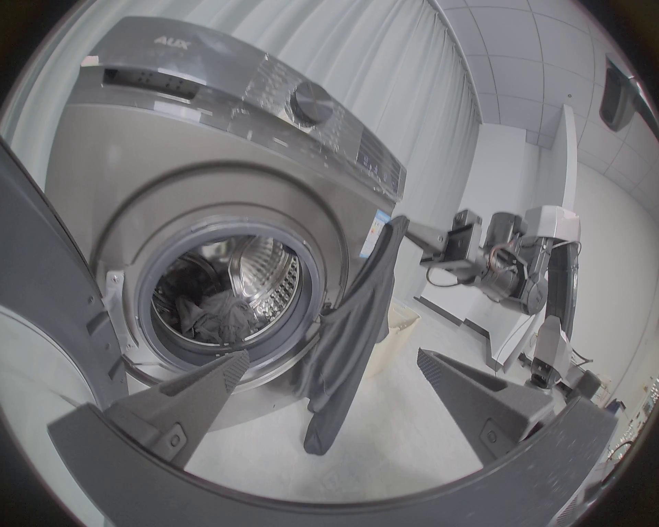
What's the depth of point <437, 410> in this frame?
66.0 centimetres

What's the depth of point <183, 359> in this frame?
23.5 centimetres

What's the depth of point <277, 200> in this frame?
23.3 centimetres

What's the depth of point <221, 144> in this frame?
15.2 centimetres

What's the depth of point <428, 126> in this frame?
97.5 centimetres

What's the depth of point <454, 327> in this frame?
188.0 centimetres

